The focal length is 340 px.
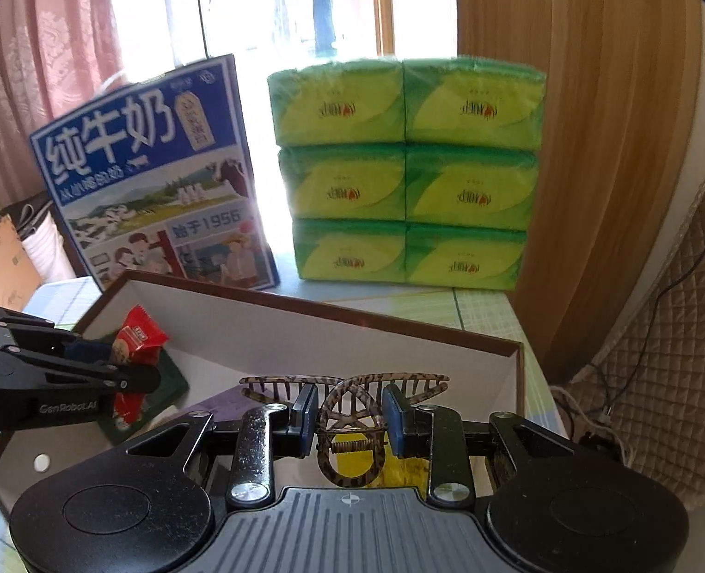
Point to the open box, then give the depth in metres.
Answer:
(304, 332), 0.249 metres

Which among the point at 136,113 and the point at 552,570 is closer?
the point at 552,570

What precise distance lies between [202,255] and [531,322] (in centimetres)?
61.6

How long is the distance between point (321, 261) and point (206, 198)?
0.498 ft

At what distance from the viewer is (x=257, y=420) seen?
8.4cm

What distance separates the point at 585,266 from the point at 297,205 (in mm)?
540

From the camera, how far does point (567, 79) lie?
33.3 centimetres

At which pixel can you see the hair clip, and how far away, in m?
[346, 406], 0.125 m

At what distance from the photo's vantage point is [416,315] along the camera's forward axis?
37.7 cm

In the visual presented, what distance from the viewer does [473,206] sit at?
0.329 meters

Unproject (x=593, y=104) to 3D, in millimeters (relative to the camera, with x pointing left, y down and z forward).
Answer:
(-341, -267, 353)

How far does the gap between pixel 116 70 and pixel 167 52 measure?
235mm

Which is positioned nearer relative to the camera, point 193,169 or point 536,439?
point 536,439

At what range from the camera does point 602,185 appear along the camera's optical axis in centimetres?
44.2

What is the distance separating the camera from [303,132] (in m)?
0.316

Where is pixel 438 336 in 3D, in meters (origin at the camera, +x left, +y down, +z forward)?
(-0.054, 0.031, 0.209)

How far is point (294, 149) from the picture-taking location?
329 mm

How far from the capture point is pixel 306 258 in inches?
16.07

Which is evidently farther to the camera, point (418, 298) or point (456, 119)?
point (418, 298)
